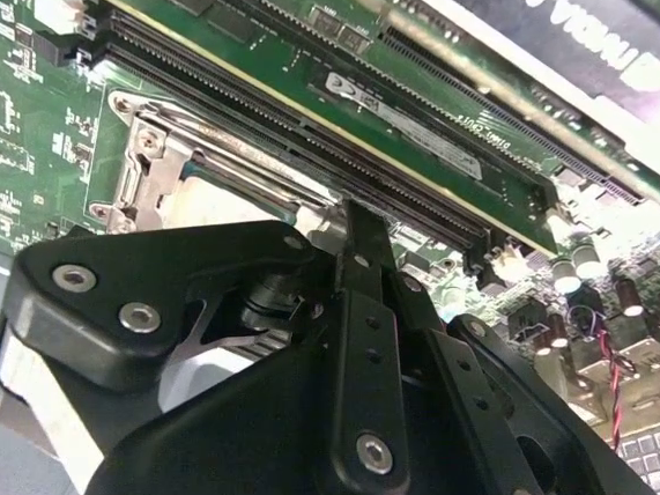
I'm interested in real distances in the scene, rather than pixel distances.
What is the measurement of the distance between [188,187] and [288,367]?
0.098 m

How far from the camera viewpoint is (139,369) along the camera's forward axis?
0.069 metres

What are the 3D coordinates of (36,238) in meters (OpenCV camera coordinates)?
(-0.135, -0.004, 0.208)

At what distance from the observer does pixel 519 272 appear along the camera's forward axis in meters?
0.146

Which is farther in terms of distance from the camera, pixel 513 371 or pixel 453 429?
pixel 513 371

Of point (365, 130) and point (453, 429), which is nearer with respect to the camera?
point (453, 429)

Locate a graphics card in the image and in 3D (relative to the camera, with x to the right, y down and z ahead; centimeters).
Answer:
(558, 21), at (2.5, -2.5, 5.0)

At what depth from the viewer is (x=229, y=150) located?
6.05 inches

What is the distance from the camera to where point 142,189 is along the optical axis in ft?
0.545

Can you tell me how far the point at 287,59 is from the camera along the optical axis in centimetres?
11.2

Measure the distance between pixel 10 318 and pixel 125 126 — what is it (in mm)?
102

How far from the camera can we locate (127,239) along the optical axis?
0.089 metres

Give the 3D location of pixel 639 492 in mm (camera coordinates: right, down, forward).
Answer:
(58, 46, 85)

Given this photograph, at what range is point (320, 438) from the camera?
0.221ft

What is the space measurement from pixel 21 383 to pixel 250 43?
85 mm

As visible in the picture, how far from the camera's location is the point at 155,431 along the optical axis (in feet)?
0.199

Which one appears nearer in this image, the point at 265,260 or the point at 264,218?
the point at 265,260

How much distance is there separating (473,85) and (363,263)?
2.13 inches
